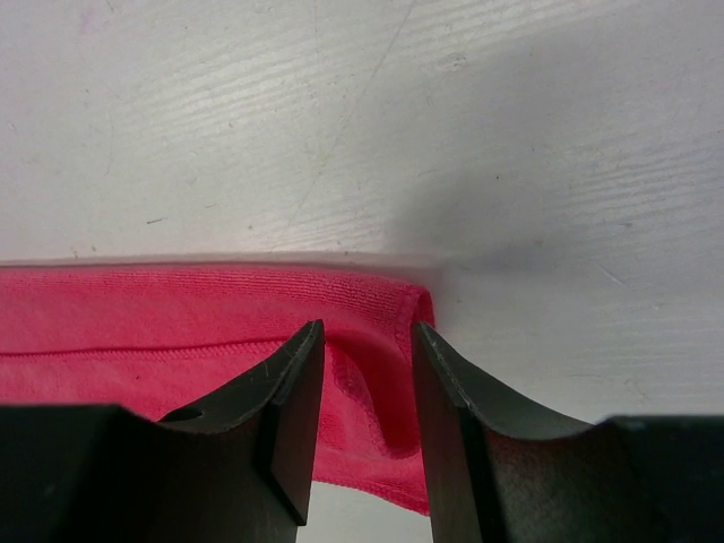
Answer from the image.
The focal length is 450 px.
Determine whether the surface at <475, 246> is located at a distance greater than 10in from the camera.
No
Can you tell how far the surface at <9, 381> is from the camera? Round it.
11in.
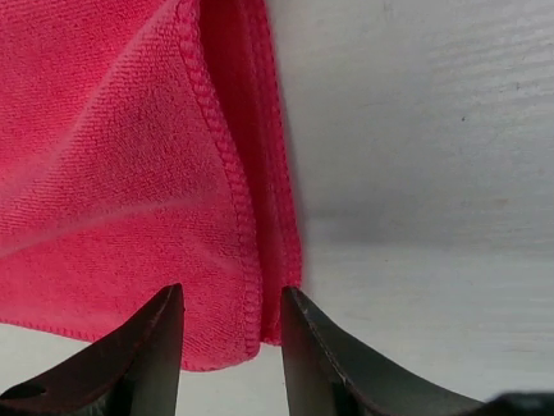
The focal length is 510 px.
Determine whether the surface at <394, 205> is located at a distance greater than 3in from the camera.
Yes
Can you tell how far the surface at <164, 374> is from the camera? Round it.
4in.
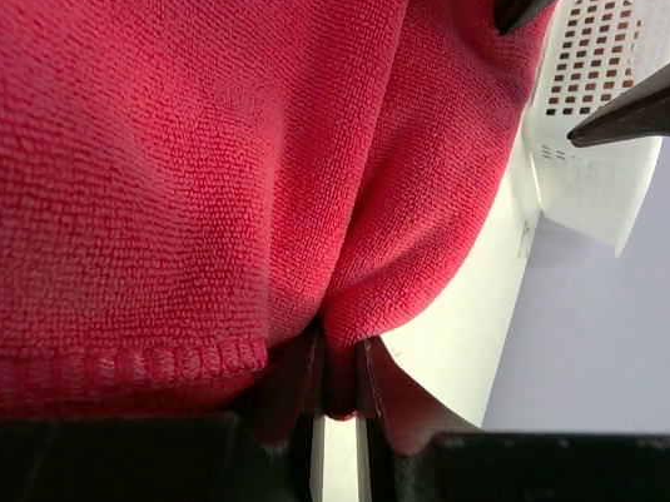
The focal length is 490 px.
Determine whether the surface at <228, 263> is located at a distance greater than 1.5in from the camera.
Yes
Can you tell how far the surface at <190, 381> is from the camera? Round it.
3in.
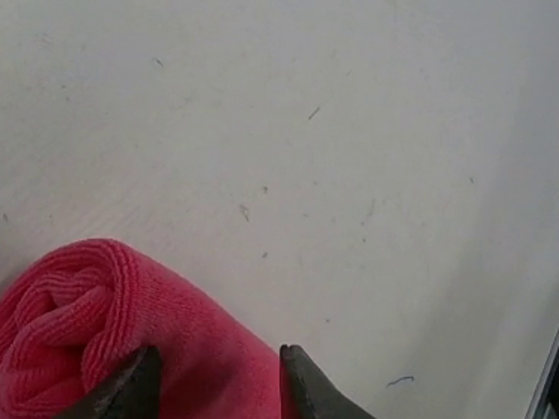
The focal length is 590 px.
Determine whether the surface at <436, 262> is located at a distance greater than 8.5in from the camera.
Yes
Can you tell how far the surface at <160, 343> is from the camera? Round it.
5in.
